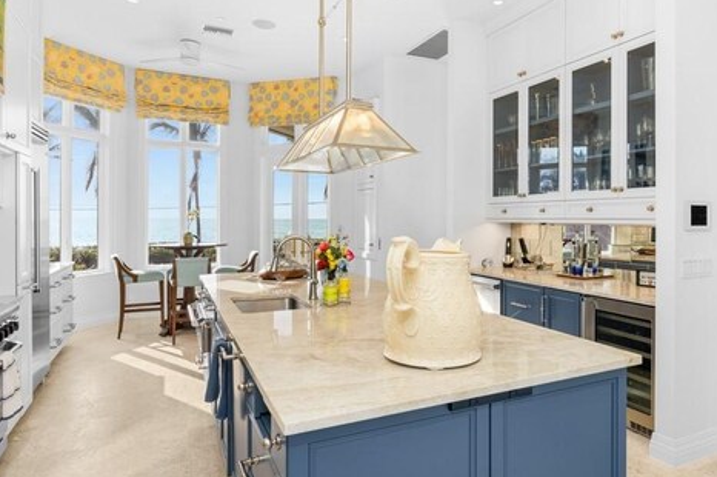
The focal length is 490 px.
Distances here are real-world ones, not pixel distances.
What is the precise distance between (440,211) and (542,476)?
4.34m

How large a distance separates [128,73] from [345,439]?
21.1ft

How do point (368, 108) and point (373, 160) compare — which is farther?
point (373, 160)

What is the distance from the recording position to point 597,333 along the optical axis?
297 cm

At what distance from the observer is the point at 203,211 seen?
7108 millimetres

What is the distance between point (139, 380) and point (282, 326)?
8.81ft

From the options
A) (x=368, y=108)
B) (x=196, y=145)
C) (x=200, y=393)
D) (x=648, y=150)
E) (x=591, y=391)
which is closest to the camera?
(x=591, y=391)

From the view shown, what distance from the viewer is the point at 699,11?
96.4 inches

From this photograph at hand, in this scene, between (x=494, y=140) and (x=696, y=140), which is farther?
(x=494, y=140)

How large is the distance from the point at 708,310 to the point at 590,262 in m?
1.29

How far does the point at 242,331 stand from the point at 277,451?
2.42ft

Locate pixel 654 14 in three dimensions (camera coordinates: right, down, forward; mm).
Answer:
(1823, -1379, 2811)

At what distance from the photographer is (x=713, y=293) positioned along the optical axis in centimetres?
255

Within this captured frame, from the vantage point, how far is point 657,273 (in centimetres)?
255

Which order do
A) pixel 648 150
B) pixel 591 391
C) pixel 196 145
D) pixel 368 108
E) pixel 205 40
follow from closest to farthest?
pixel 591 391 → pixel 368 108 → pixel 648 150 → pixel 205 40 → pixel 196 145

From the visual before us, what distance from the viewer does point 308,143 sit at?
2613 millimetres

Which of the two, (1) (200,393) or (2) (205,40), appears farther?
(2) (205,40)

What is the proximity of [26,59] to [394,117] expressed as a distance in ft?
10.9

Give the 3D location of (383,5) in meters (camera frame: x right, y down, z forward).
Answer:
(0.23, -2.06, 4.25)

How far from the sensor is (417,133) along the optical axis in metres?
5.56

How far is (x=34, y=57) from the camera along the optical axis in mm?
3595

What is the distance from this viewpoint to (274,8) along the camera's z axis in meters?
4.48

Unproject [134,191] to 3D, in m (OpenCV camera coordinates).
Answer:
(-2.86, -0.62, 6.64)
